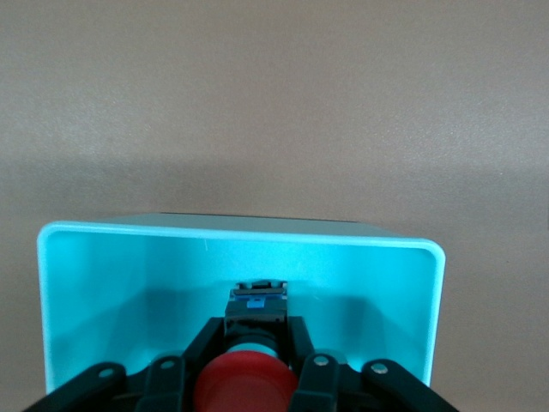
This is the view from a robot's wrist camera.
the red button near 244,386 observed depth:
10.2 cm
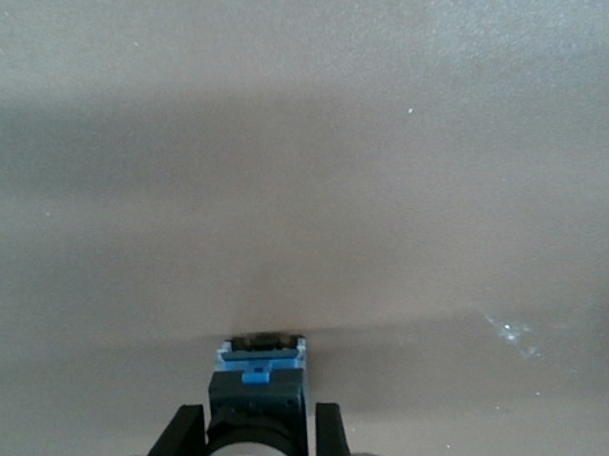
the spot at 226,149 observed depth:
16.9 cm
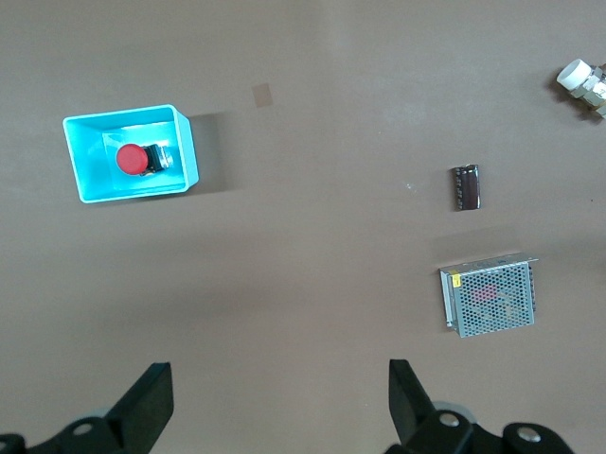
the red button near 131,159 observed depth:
45.9 cm
